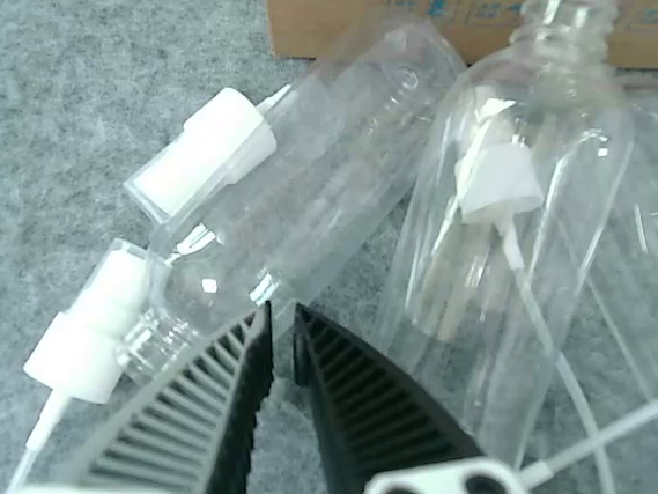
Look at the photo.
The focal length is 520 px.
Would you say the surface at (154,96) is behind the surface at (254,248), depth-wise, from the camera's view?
Yes
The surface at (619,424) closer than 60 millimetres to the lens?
No
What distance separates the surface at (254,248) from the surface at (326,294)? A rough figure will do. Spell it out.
Twenty-six millimetres
